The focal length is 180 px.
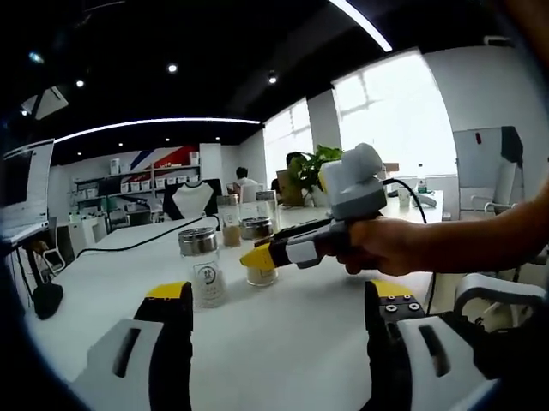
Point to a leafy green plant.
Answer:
(310, 167)

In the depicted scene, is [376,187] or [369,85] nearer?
[376,187]

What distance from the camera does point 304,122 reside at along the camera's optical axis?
327.2cm

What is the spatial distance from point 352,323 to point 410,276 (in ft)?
0.37

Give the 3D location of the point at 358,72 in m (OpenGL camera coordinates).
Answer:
(1.235, 2.082, -2.067)

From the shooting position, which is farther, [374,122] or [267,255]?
[374,122]

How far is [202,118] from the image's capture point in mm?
3292

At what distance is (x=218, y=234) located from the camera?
0.55 meters

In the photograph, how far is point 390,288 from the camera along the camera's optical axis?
3.27 inches

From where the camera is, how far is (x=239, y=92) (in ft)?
9.94

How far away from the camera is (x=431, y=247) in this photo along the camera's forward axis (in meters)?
0.12

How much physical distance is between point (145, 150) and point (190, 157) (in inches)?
60.75

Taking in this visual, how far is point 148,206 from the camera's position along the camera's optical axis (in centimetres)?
389.1

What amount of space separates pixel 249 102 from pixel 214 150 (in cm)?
211.1

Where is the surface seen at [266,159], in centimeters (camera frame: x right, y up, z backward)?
(-35.9, 114.9, -450.5)

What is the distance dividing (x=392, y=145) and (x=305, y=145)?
171.8 cm

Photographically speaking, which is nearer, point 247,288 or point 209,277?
point 209,277

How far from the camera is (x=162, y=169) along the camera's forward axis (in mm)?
4167
